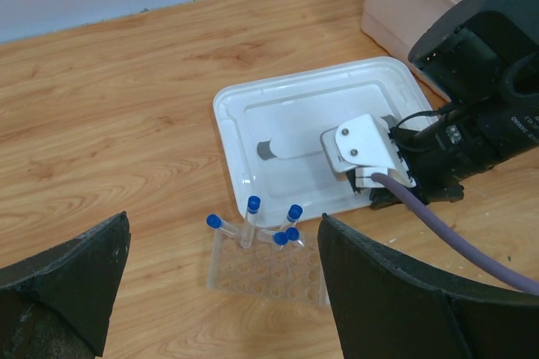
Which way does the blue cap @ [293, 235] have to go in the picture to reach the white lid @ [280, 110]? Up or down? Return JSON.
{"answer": "up"}
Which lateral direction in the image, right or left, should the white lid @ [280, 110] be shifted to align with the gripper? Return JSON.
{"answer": "left"}
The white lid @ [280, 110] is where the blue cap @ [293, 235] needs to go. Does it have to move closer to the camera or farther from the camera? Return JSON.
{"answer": "farther"}
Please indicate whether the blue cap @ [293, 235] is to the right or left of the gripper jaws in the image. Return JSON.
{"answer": "right"}
